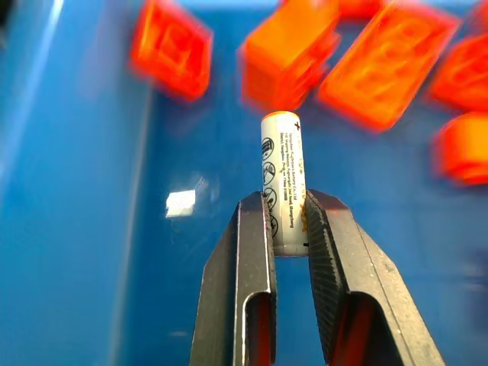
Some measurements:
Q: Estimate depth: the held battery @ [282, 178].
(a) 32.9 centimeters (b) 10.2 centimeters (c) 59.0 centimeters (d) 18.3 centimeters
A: b
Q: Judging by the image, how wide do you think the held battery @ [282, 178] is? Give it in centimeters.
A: 1.4 centimeters
